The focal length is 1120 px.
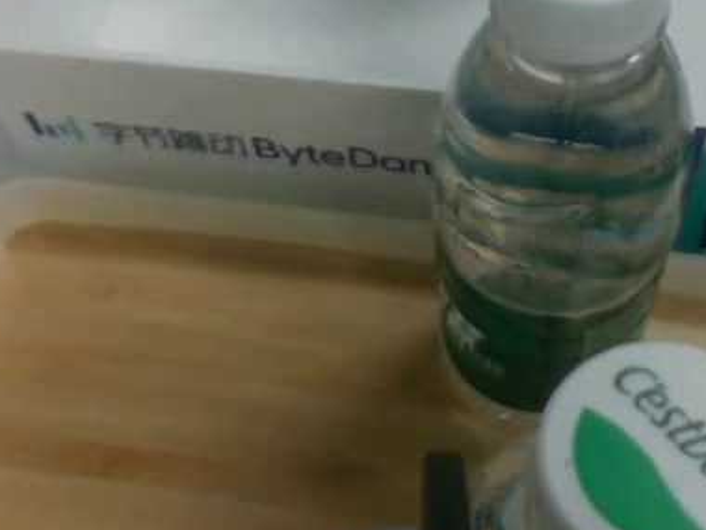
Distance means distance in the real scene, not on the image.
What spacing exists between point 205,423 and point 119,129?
0.100 m

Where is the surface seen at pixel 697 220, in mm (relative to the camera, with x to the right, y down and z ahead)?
(112, -15, 361)

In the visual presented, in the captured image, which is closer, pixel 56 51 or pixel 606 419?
pixel 606 419

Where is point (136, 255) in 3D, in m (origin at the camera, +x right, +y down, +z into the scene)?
(-0.076, -0.003, 0.400)

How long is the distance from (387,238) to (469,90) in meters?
0.147

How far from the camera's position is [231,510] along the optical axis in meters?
0.353

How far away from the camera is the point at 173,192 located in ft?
1.310

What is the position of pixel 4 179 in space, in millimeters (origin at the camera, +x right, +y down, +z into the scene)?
(-128, -31, 425)

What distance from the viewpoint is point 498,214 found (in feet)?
0.839

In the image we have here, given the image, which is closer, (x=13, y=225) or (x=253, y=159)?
(x=253, y=159)

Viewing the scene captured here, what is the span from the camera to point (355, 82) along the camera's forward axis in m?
0.330

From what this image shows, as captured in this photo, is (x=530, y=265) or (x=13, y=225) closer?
(x=530, y=265)

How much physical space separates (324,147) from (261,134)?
20mm

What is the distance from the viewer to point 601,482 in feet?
0.459

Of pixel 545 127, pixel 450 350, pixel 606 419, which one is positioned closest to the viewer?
pixel 606 419

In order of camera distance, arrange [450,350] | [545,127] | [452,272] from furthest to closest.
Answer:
[450,350]
[452,272]
[545,127]

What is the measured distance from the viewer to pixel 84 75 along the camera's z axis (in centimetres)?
35.1

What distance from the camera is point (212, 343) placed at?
381mm

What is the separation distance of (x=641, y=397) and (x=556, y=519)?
0.84 inches

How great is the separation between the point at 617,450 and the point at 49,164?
12.00 inches

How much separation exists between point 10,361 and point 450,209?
18.7cm

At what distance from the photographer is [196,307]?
1.273ft

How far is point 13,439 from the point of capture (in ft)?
1.228
